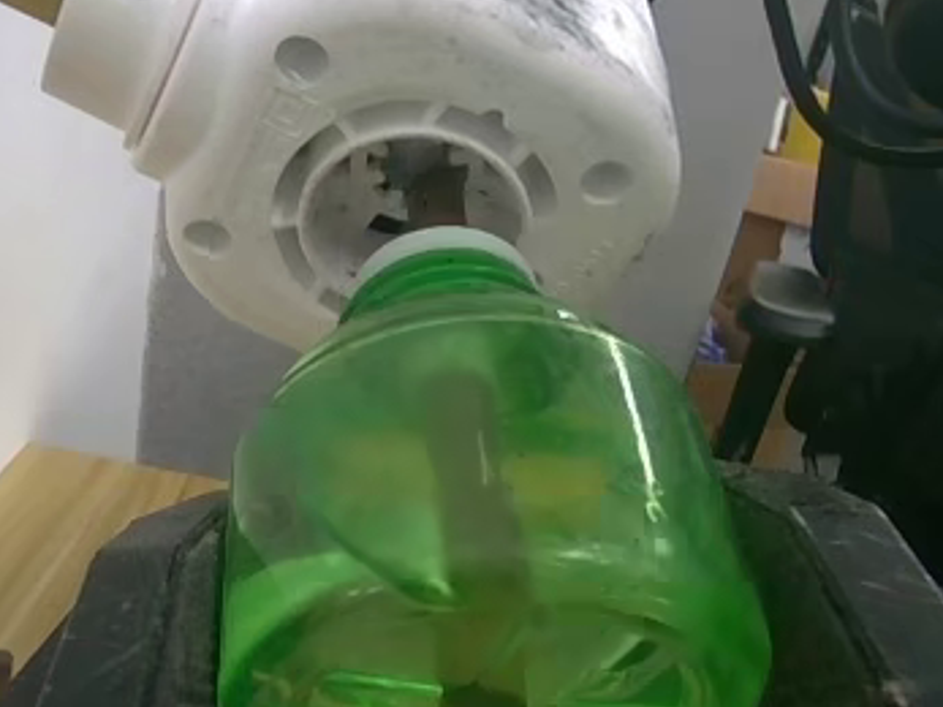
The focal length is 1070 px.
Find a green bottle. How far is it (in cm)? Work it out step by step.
Pixel: (487, 615)
Edges: (229, 524), (726, 524)
Size in the image = 726 − 229 = 497 px
Physical size ≈ 3.8 cm
Depth = focal length × physical size ÷ size in the image = 1070 × 3.8 ÷ 497 = 8.2 cm
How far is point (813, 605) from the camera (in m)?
0.07
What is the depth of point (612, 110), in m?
0.11
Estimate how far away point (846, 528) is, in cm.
7.8
